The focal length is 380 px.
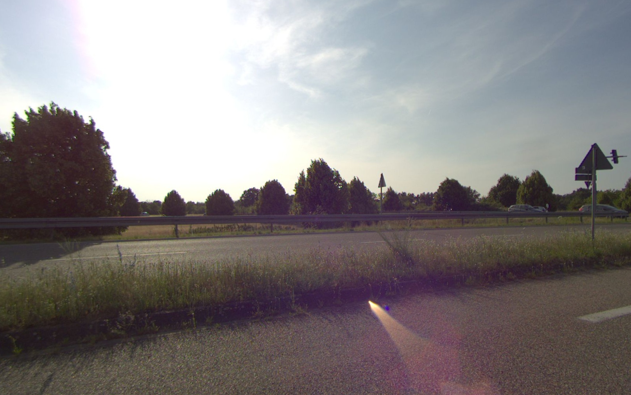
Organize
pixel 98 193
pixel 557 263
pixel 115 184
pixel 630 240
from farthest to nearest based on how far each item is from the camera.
pixel 115 184
pixel 98 193
pixel 630 240
pixel 557 263

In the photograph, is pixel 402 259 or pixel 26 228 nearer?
pixel 402 259

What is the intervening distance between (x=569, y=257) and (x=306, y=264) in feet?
21.7

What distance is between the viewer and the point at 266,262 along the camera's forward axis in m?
6.34

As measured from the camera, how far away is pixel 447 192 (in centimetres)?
7985

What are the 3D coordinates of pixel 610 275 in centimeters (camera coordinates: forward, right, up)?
(777, 583, -148)

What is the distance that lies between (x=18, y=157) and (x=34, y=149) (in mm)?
2212

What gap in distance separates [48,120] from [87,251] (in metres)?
9.07

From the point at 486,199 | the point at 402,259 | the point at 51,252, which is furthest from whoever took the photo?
the point at 486,199

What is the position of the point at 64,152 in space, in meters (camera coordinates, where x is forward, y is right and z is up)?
(15.71, -10.42, 1.78)

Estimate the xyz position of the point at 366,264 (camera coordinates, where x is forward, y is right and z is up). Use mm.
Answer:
(6596, 875, -1103)

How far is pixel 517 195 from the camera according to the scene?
71277mm

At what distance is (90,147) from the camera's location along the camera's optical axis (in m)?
15.9

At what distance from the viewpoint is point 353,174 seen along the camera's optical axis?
1620 inches

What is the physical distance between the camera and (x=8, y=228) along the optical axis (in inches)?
561

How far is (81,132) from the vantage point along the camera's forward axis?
1632cm

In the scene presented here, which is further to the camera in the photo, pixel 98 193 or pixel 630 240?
pixel 98 193

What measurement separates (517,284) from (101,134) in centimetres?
1729

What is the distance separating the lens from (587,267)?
28.5ft

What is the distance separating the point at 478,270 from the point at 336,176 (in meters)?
23.0

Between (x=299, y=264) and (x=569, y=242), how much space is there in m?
7.93

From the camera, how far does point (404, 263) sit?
7160 mm
